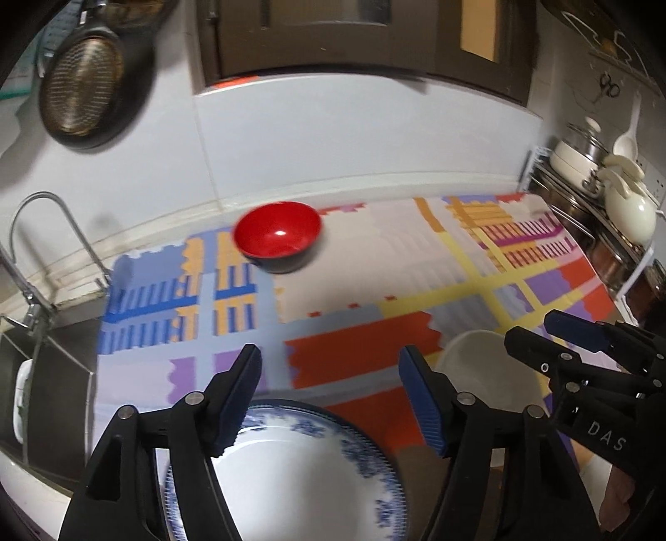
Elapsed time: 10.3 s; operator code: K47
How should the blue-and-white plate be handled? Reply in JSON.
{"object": "blue-and-white plate", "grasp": "by the rim", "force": "gentle", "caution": "keep level and set down softly"}
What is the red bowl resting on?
A colourful patterned covering
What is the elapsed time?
The elapsed time is 10.3 s.
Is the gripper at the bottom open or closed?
It is open
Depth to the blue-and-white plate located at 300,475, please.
roughly 179 millimeters
